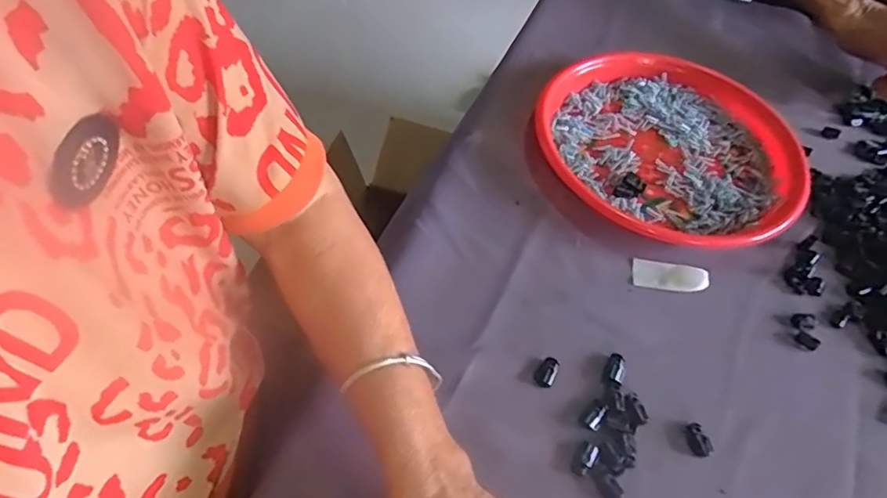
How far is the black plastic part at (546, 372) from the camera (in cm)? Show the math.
Edge pixels: (554, 357), (539, 386)
Real size ≈ 2.3 cm
Size in the image = sqrt((554 - 539)^2 + (386 - 357)^2) = 33 px
Focal length ≈ 560 px
Depth = focal length * real size / size in the image = 560 * 2.3 / 33 = 39.0 cm
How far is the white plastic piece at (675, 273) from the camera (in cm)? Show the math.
Edge pixels: (631, 271), (709, 282)
Real size ≈ 6.3 cm
Size in the image = sqrt((709 - 631)^2 + (282 - 271)^2) = 79 px
Depth = focal length * real size / size in the image = 560 * 6.3 / 79 = 44.7 cm
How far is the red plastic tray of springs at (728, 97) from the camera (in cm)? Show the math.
Edge pixels: (535, 103), (809, 197)
Real size ≈ 26.8 cm
Size in the image = sqrt((809 - 535)^2 + (197 - 103)^2) = 290 px
Depth = focal length * real size / size in the image = 560 * 26.8 / 290 = 51.8 cm
